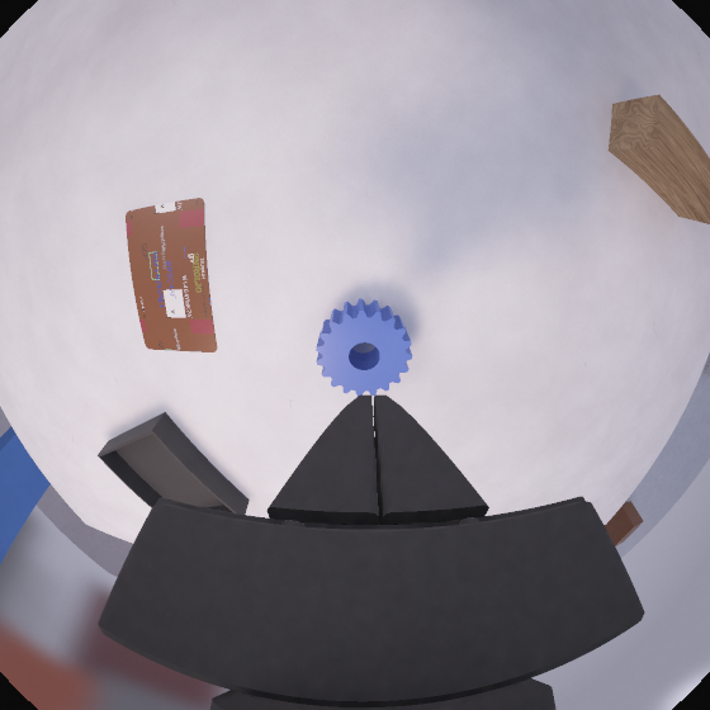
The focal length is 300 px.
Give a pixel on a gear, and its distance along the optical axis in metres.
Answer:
[369, 363], 0.148 metres

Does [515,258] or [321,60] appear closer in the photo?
[321,60]

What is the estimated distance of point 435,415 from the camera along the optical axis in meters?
0.179

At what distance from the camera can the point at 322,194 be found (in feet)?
0.397

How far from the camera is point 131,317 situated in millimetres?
147

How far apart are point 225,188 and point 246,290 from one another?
0.177 feet

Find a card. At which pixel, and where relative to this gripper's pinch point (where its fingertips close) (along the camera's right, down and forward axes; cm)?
(171, 275), offset (-10.6, -6.0, 3.0)

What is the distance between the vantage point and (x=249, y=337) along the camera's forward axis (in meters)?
0.154

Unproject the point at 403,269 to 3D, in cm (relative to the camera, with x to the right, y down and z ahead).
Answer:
(2.4, -4.1, 13.8)

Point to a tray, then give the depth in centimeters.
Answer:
(165, 472), 20.9 centimeters

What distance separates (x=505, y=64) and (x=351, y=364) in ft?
0.591

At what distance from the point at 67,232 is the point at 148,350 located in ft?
0.344

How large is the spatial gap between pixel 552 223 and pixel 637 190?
8.4cm

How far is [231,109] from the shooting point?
0.098 meters

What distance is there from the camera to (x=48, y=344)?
0.504ft

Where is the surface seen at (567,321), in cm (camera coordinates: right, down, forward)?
(13.1, -2.1, 14.9)

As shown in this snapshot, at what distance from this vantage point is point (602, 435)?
199 mm

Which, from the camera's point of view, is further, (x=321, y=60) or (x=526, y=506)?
(x=526, y=506)

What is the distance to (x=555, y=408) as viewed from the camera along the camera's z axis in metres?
0.181
